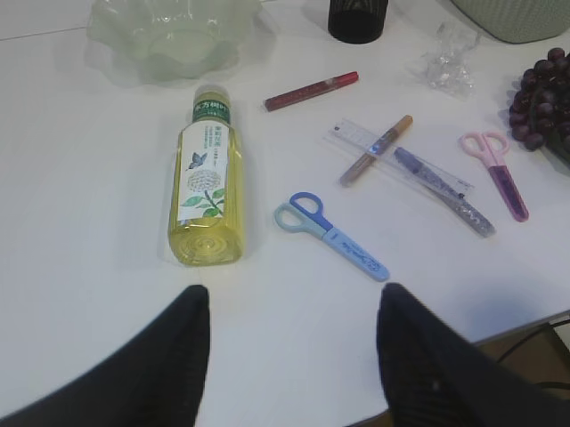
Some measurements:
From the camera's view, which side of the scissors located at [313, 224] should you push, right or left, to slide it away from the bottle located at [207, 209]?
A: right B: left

B

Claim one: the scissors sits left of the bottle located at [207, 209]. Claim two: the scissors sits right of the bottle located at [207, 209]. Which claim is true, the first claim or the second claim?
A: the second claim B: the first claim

A

